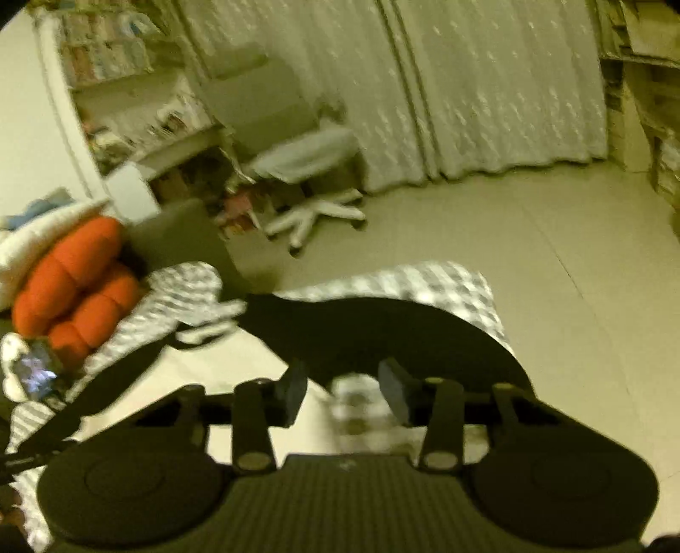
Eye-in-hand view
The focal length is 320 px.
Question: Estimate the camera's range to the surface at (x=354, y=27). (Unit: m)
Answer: ~1.264 metres

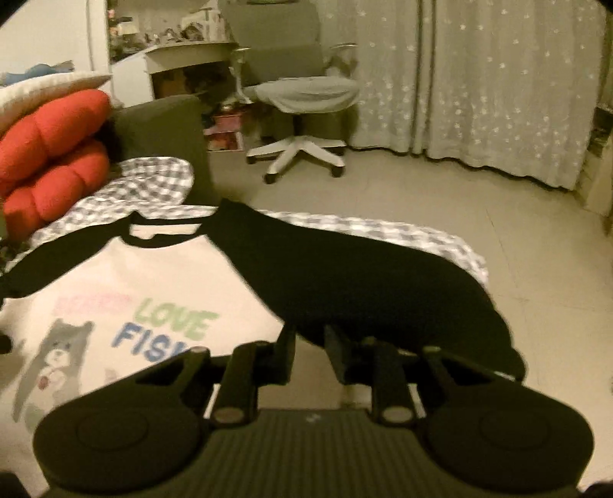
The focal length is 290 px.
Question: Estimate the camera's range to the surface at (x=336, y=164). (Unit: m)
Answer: ~1.353 metres

